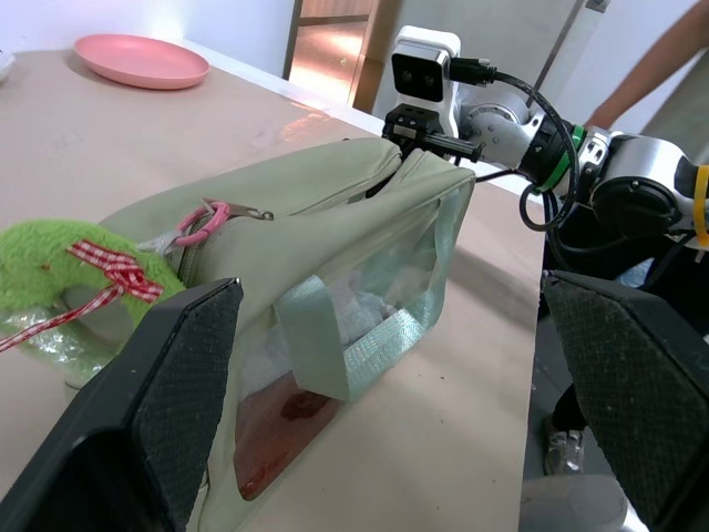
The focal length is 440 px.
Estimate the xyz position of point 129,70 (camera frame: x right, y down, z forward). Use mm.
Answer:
(-332, -288, 636)

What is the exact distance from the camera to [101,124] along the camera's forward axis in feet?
1.671

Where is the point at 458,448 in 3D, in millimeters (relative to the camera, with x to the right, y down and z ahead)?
(69, 123, 295)

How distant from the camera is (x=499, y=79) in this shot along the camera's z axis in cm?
31.6

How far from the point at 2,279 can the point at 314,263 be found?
4.12 inches

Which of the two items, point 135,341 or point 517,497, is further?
point 517,497

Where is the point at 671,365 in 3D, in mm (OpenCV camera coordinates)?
(46, 14, 63)

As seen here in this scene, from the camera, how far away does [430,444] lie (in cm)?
29.1

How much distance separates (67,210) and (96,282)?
29.9 centimetres

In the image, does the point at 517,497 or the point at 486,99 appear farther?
the point at 486,99

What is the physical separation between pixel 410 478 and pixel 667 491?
22.7cm

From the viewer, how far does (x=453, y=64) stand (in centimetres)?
31.6

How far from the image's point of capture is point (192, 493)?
0.239 feet

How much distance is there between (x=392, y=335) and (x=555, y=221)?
215 millimetres

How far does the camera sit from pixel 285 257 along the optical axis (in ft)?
0.571

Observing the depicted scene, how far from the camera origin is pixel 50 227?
0.451 feet

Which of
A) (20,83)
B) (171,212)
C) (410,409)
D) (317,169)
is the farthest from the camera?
(20,83)

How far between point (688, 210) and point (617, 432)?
1.115 feet

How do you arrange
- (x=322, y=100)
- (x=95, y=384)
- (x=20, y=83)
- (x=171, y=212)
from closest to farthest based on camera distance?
(x=95, y=384) < (x=171, y=212) < (x=20, y=83) < (x=322, y=100)

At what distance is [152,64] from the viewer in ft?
2.231

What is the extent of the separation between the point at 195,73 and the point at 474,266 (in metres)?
0.539

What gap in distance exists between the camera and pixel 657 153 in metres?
0.343

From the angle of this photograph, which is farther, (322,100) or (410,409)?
(322,100)
